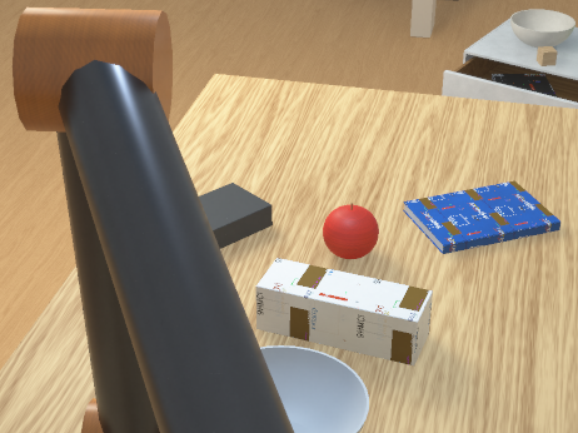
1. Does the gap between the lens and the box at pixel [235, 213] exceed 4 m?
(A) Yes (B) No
B
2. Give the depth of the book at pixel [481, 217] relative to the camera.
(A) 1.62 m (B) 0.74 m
A
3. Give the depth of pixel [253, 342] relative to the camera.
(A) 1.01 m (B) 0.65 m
B
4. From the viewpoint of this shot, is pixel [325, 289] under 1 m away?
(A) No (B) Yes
A
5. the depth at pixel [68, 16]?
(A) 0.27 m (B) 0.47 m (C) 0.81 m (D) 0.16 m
C
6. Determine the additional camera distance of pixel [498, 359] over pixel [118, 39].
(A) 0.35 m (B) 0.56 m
B
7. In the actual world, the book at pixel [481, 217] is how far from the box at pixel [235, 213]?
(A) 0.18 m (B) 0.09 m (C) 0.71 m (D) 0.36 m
D
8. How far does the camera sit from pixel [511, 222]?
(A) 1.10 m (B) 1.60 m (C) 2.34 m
B
